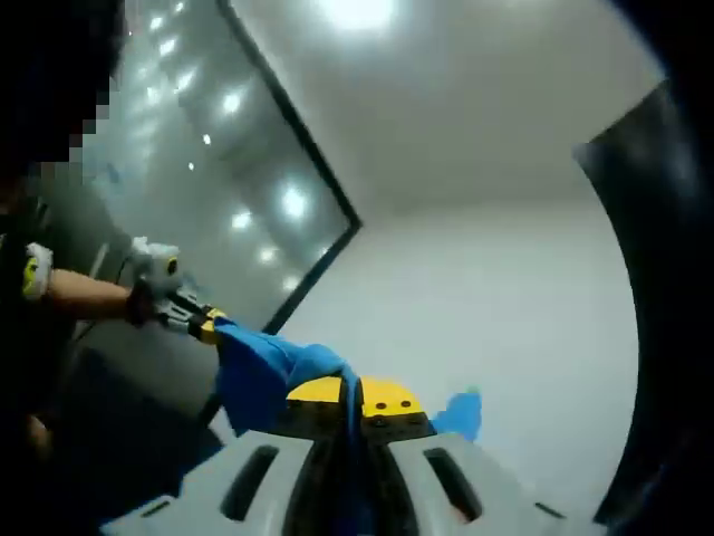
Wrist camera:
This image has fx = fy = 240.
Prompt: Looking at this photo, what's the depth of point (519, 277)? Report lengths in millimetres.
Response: Around 709 mm.

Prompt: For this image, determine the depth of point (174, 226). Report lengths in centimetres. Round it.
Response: Around 74 cm.

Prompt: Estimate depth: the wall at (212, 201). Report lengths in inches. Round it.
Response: Around 34 in.

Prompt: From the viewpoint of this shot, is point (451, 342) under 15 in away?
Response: No.

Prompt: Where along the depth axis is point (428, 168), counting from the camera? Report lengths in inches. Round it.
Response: Around 45 in.

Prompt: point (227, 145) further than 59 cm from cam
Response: Yes.

